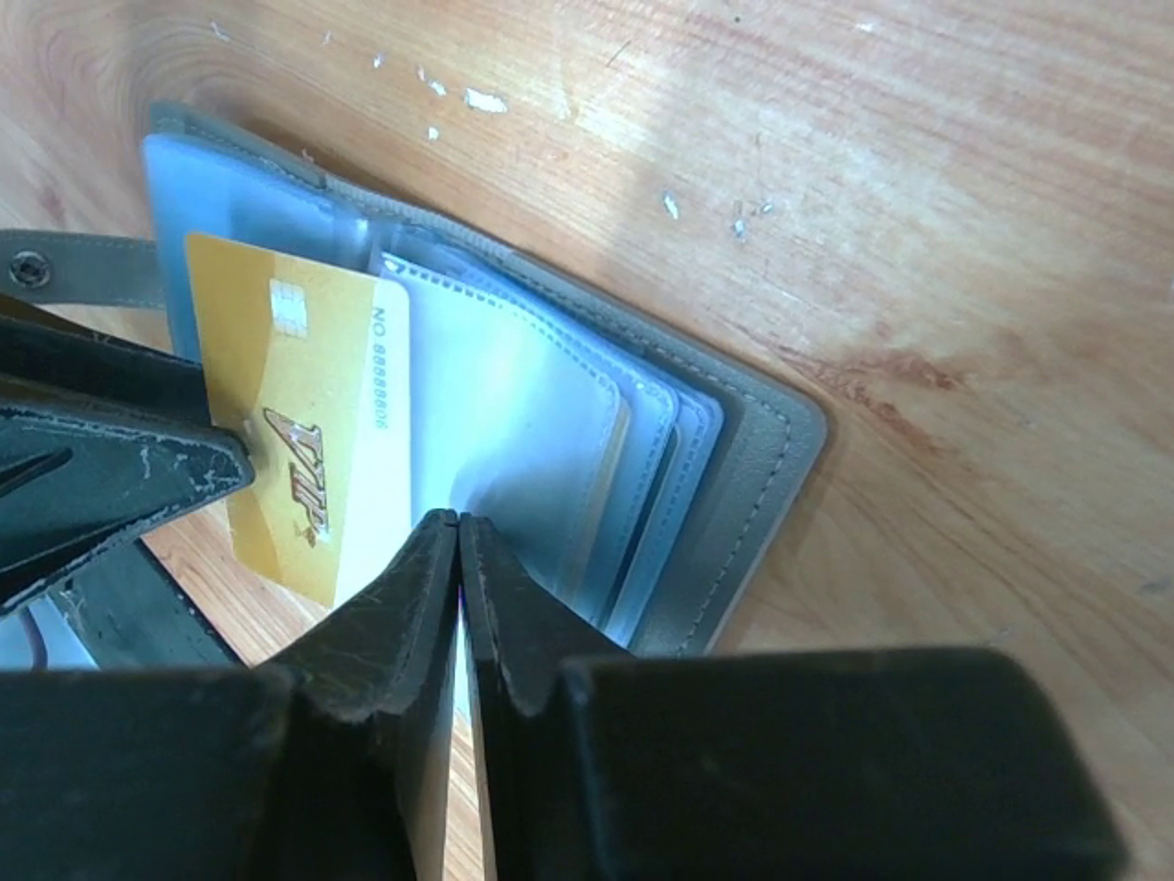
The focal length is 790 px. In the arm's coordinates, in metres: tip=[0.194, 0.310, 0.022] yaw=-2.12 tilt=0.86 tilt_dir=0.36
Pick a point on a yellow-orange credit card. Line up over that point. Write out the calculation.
Yellow-orange credit card: pixel (305, 322)
Going straight down, the gripper lands at: (491, 504)
Offset right in the picture ≈ -0.029 m
Offset up in the picture ≈ 0.036 m
Picture right, in the arm's axes = (cos(yaw), sin(yaw)) = (cos(-2.12), sin(-2.12)) = (-0.522, -0.853)
Picture up, in the arm's axes = (-sin(yaw), cos(yaw)) = (0.853, -0.522)
Move = offset right · picture right + offset up · picture up = -0.029 · (-0.522, -0.853) + 0.036 · (0.853, -0.522) = (0.046, 0.006) m
Target = tip + move = (0.194, 0.310) + (0.046, 0.006) = (0.240, 0.316) m
Length of the move = √(0.046² + 0.006²) = 0.046 m
Already lined up (within 0.02 m)? 0.046 ≥ 0.02, so no
